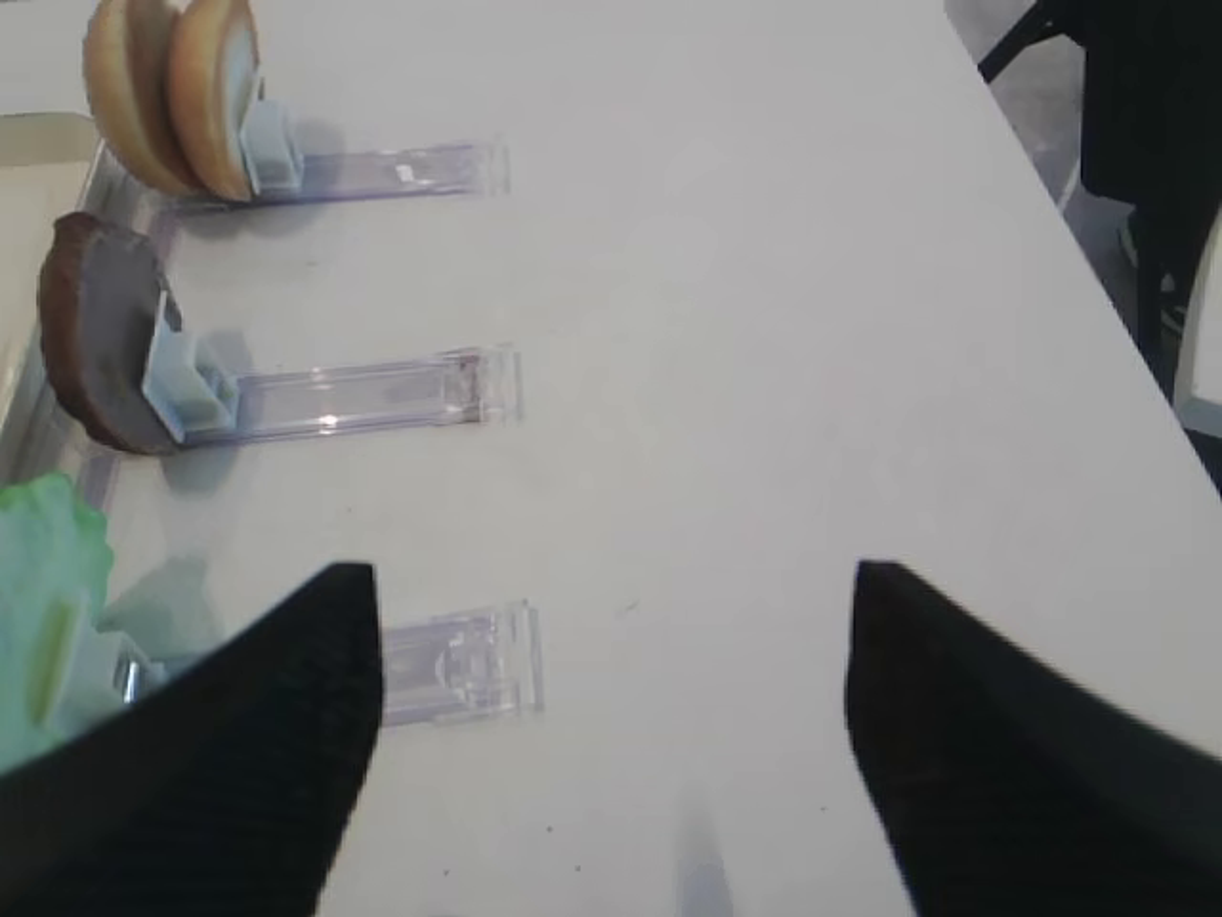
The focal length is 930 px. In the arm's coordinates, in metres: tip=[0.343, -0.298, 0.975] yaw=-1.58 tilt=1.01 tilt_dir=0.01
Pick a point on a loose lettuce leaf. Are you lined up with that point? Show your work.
Loose lettuce leaf: pixel (48, 572)
Where the gripper would land if lowered straight down: (631, 904)
Gap right in the picture ≈ -0.174 m
Gap up in the picture ≈ 0.081 m
Picture right, in the arm's axes = (cos(yaw), sin(yaw)) = (cos(-1.58), sin(-1.58)) = (-0.009, -1.000)
Picture up, in the arm's axes = (-sin(yaw), cos(yaw)) = (1.000, -0.009)
Move = gap right * picture right + gap up * picture up = -0.174 * (-0.009, -1.000) + 0.081 * (1.000, -0.009) = (0.083, 0.173) m
Target = tip + move = (0.343, -0.298) + (0.083, 0.173) = (0.426, -0.125) m
Distance to move = sqrt(0.083^2 + 0.173^2) = 0.192 m
Lined up (within 0.02 m)? 0.192 >= 0.02, so no
